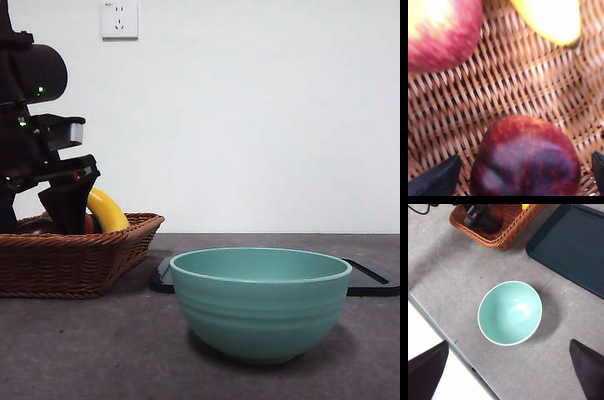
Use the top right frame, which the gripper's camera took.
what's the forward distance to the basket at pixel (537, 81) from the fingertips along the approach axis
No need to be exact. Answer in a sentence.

Ignoring sideways offset, the basket at pixel (537, 81) is ahead of the fingertips along the tool axis by 5 cm.

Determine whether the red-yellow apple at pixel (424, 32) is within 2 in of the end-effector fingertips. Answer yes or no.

No.

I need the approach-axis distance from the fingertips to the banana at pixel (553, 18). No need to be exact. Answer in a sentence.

Moving straight along its axis, the tool tip reaches the level of the banana at pixel (553, 18) after 3 cm.

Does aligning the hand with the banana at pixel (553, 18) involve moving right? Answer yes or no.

Yes.

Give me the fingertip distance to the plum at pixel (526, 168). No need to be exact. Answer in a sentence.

The gap from the gripper tips to the plum at pixel (526, 168) is around 3 cm.

